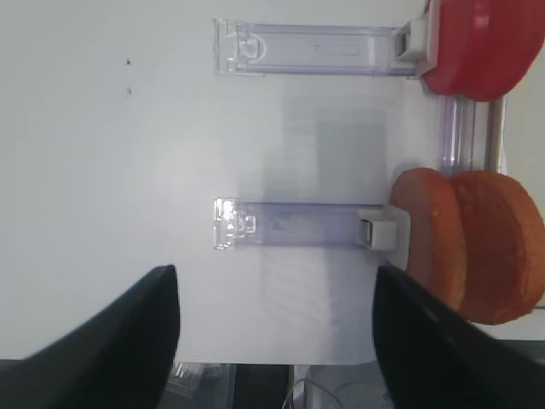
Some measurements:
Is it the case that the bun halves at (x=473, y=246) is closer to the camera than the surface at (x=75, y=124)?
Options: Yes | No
Yes
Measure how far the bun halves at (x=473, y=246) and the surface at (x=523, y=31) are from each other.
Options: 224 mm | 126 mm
126 mm
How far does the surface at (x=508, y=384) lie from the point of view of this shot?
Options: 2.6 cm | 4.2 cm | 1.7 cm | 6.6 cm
6.6 cm
